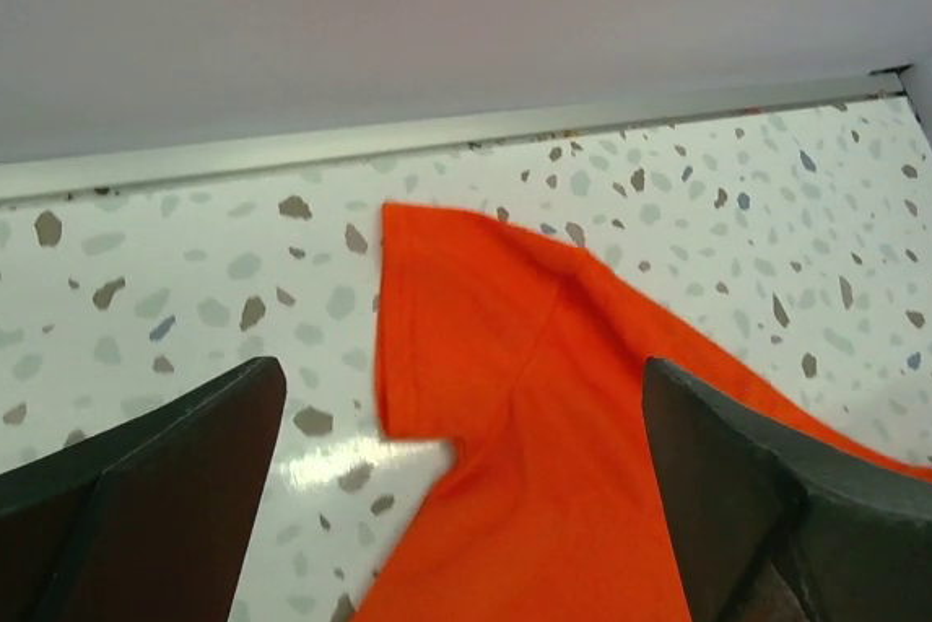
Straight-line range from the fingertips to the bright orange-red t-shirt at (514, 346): 250 mm.
